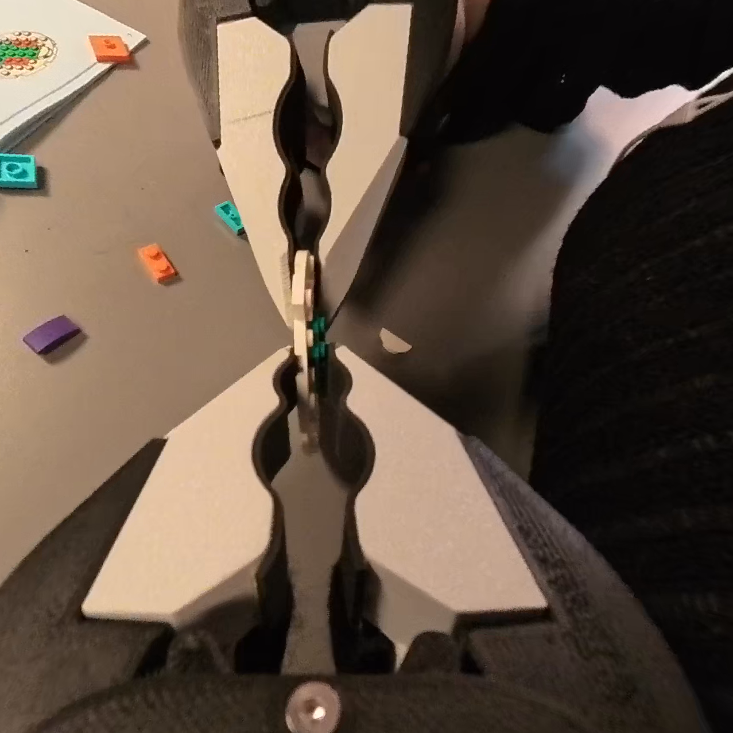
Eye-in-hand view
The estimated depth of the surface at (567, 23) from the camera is 11 in.
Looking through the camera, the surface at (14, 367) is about 6 in away.
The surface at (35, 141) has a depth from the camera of 8 in.
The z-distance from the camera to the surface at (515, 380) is 9 in.
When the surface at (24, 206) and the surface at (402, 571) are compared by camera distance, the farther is the surface at (24, 206).
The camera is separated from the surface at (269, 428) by 4 in.
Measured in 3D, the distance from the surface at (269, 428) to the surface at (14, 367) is 5 in.
